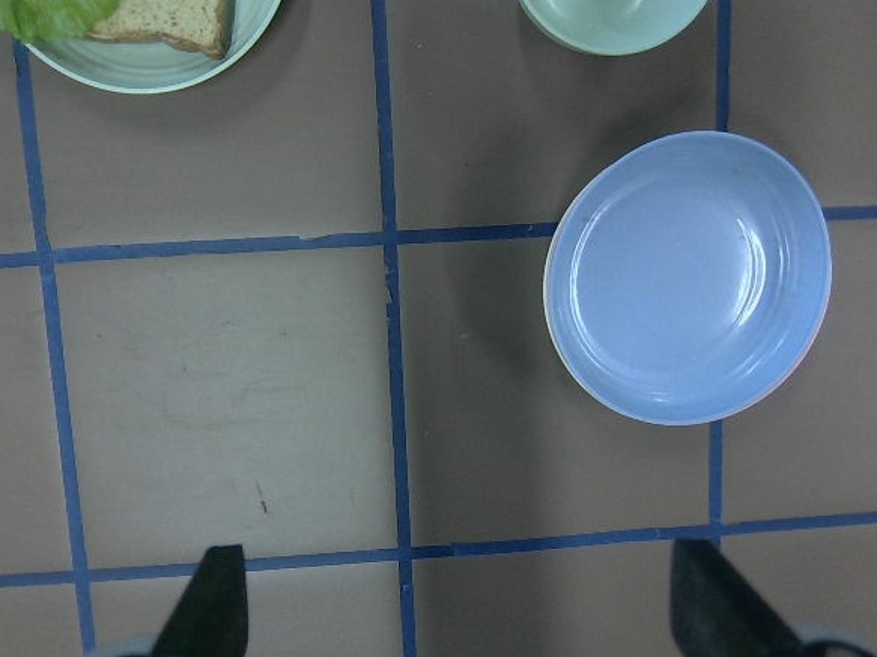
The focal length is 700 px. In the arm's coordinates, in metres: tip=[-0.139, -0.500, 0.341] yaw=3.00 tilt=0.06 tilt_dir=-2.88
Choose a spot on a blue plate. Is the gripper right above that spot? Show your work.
Blue plate: at (688, 278)
Going straight down, the gripper lands at: (392, 344)
Gap right in the image ≈ 0.217 m
Gap up in the image ≈ 0.043 m
Image right, in the arm's axes = (cos(yaw), sin(yaw)) = (cos(3.00), sin(3.00)) = (-0.990, 0.141)
Image up, in the arm's axes = (-sin(yaw), cos(yaw)) = (-0.141, -0.990)
Move = gap right · image right + gap up · image up = 0.217 · (-0.990, 0.141) + 0.043 · (-0.141, -0.990) = (-0.221, -0.012) m
New position = tip + move = (-0.139, -0.500) + (-0.221, -0.012) = (-0.360, -0.512) m
Length of the move = √((-0.221)² + (-0.012)²) = 0.221 m
Lined up (within 0.02 m)? 0.221 ≥ 0.02, so no
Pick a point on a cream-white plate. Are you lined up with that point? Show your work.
Cream-white plate: at (157, 68)
Going straight down, the gripper lands at: (392, 344)
Gap right in the image ≈ -0.155 m
Gap up in the image ≈ 0.195 m
Image right, in the arm's axes = (cos(yaw), sin(yaw)) = (cos(3.00), sin(3.00)) = (-0.990, 0.141)
Image up, in the arm's axes = (-sin(yaw), cos(yaw)) = (-0.141, -0.990)
Move = gap right · image right + gap up · image up = -0.155 · (-0.990, 0.141) + 0.195 · (-0.141, -0.990) = (0.126, -0.215) m
New position = tip + move = (-0.139, -0.500) + (0.126, -0.215) = (-0.013, -0.715) m
Length of the move = √(0.126² + (-0.215)²) = 0.249 m
Lined up (within 0.02 m)? 0.249 ≥ 0.02, so no
